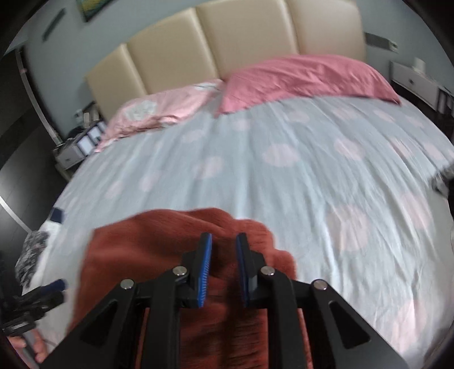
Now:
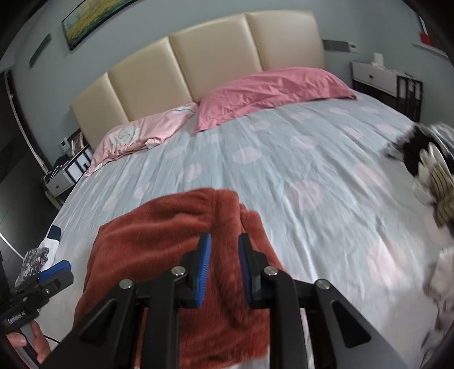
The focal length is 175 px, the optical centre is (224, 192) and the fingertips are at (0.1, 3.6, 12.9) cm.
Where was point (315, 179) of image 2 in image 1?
[362, 207]
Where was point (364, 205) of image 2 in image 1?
[407, 252]
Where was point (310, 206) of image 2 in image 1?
[353, 246]
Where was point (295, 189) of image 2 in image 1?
[338, 217]
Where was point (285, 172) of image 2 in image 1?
[327, 189]
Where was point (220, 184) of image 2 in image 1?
[245, 192]
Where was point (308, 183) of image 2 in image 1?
[354, 211]
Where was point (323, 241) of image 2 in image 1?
[357, 295]
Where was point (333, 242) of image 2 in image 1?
[367, 298]
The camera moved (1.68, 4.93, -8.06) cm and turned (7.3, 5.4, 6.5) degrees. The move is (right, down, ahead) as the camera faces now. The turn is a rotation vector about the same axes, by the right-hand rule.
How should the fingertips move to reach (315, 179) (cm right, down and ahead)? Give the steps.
Same point in image 1: (362, 207)
Lens distortion: large, but it has little effect on this depth
With the camera's turn undone = (362, 207) rotated by (-7.3, -5.4, -6.5) degrees = (341, 214)
Shift in y = 214 − 179 = 35 px
Pixels from centre = 214 − 192 = 22 px
Depth = (focal length × move down − pixels from centre × move ahead) / shift = (175 × 4.93 − 22 × (-8.06)) / 35 = (862.75 − (-177.32)) / 35 = 1040.07 / 35 = 29.7 cm
Right of the camera ≈ 17.1 cm
Down from the camera ≈ -2.3 cm
Offset = (right, down, depth) − fingertips = (17.1, -2.3, 29.7) − (0.1, 3.6, 12.9) = (17.0, -5.9, 16.8) cm
Would the fingertips close on that exact spot? no
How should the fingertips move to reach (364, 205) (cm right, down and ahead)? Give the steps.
Same point in image 1: (407, 252)
Lens distortion: too large to triangulate
Depth by eye ≈ 21.9 cm
Right of the camera ≈ 22.9 cm
Down from the camera ≈ 2.2 cm
Offset = (right, down, depth) − fingertips = (22.9, 2.2, 21.9) − (0.1, 3.6, 12.9) = (22.8, -1.4, 9.0) cm
Would the fingertips close on that exact spot? no
